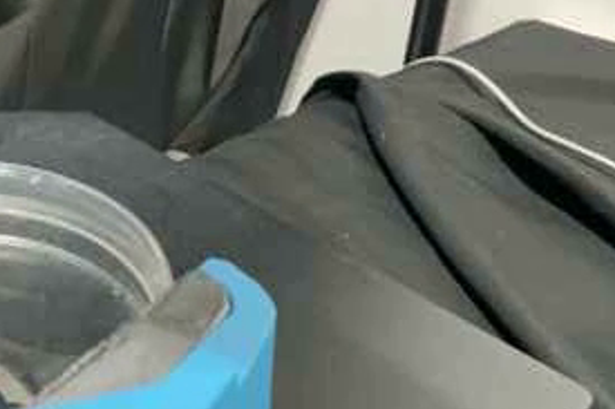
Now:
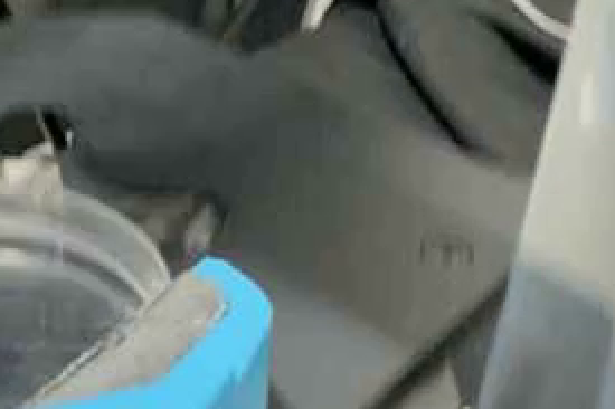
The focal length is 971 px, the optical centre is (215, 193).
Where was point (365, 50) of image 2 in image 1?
[341, 143]
